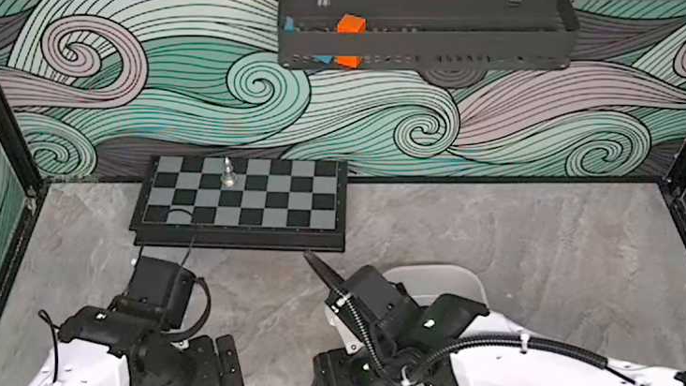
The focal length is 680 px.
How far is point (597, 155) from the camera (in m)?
1.24
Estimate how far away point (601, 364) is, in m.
0.53
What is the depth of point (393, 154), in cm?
123.4
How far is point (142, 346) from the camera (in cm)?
60.6
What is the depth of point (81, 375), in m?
0.55
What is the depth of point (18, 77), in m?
1.12
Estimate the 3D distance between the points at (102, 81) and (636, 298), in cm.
92.9
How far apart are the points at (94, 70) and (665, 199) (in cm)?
101.9
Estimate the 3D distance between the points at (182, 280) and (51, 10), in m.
0.56
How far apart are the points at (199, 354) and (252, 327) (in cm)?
26.9
